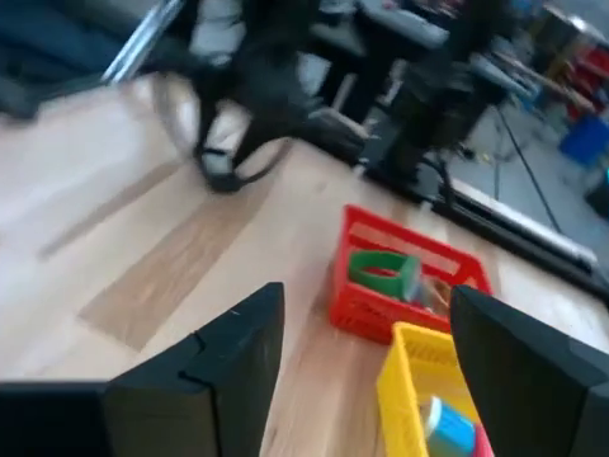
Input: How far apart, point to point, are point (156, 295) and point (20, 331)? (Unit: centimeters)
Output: Around 8.0 cm
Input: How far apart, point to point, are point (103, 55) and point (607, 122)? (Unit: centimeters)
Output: Around 537.4 cm
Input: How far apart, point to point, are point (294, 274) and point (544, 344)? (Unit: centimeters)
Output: Around 30.8 cm
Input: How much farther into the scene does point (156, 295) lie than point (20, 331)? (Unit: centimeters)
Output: Around 5.5 cm
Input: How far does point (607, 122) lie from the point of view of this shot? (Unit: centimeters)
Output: Around 441.8 cm
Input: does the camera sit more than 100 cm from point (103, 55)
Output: No
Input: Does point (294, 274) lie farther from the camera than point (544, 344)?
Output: Yes
